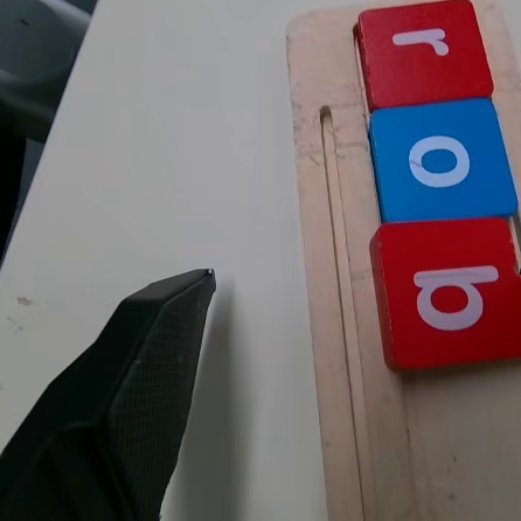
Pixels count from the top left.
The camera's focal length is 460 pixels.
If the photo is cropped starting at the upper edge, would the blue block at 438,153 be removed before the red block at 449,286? yes
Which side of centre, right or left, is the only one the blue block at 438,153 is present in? right
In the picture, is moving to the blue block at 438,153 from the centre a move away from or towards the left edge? away from
